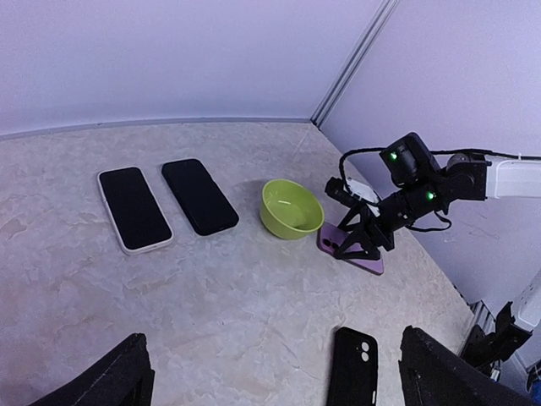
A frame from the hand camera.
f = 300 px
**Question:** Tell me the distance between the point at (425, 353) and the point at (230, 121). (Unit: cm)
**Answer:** I get 70.0 cm.

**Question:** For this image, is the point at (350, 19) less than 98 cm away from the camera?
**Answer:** yes

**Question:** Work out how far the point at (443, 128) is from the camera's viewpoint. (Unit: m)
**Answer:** Approximately 0.659 m.

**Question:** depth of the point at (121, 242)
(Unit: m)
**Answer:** The point at (121, 242) sits about 0.349 m away.

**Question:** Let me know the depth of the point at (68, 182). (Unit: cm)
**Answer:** It's roughly 37.6 cm from the lens.

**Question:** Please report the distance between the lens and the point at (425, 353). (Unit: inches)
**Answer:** Roughly 3.0 in.

